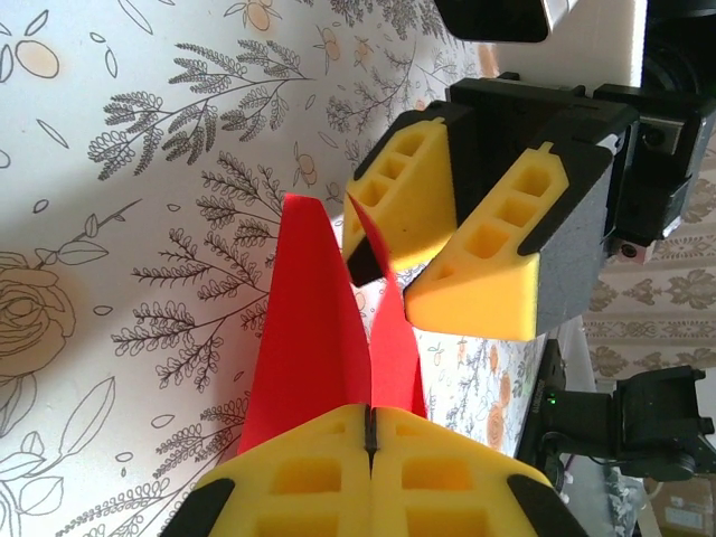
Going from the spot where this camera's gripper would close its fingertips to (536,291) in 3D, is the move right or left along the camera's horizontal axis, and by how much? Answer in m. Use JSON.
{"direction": "right", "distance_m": 0.047}

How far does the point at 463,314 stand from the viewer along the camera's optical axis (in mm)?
128

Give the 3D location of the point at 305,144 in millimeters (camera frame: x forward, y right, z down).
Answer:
(191, -24, -54)

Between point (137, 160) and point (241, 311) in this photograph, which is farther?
point (241, 311)

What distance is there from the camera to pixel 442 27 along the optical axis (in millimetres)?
332

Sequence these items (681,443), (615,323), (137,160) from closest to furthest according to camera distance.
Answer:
(137,160)
(681,443)
(615,323)

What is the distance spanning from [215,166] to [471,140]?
3.72 inches

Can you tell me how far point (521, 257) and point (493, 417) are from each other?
0.898 ft

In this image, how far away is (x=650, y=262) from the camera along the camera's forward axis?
62.4 cm

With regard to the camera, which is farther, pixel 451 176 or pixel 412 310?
pixel 451 176

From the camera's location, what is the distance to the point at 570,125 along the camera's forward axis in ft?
0.427

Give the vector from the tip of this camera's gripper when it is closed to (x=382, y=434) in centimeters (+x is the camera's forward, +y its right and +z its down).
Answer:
(-1.8, 0.2, -0.6)

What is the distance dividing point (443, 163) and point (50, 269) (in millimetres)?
125

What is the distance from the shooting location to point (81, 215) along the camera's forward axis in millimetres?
114

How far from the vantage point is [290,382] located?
0.453ft

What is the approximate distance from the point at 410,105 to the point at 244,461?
253 mm

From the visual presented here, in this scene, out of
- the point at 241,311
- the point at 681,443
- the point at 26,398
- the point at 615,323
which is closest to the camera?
the point at 26,398

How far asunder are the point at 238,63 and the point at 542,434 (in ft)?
1.379

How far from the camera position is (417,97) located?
0.286 metres

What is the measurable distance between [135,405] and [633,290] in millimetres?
719

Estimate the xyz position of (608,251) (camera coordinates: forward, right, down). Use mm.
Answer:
(162, 92, -7)

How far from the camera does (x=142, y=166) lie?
12.9 centimetres

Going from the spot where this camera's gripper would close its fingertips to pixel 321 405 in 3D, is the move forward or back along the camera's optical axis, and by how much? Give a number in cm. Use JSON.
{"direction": "forward", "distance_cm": 4.1}

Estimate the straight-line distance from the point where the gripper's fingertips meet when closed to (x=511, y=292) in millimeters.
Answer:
55

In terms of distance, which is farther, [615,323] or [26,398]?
[615,323]

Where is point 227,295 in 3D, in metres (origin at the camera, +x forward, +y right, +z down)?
(0.151, -0.046, 0.009)

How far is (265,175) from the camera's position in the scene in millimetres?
170
